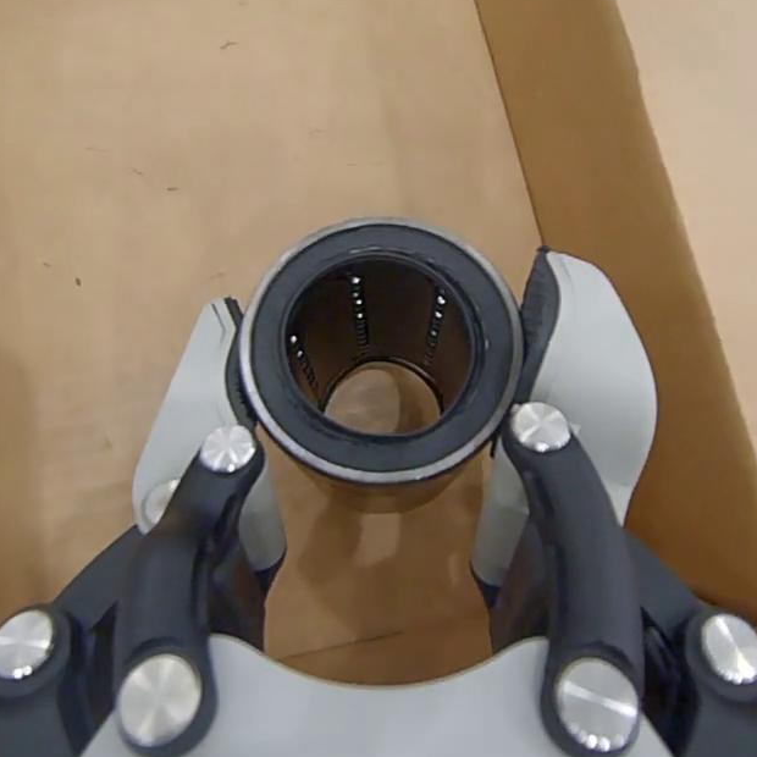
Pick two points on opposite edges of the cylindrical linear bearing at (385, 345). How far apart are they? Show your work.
Physical span ≈ 5.1 cm
Endpoints: (317, 473), (445, 234)
Span in pixels = sqrt((445 - 317)^2 + (473 - 234)^2) = 271 px
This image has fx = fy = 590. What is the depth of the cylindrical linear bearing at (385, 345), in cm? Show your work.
Depth = focal length * physical span / span in pixels = 590 * 5.1 / 271 = 11.1 cm
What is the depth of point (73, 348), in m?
0.18
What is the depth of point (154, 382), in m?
0.18
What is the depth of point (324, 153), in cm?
20.1
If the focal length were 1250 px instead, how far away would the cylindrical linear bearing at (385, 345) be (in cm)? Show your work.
Depth = focal length * physical span / span in pixels = 1250 * 5.1 / 271 = 23.5 cm
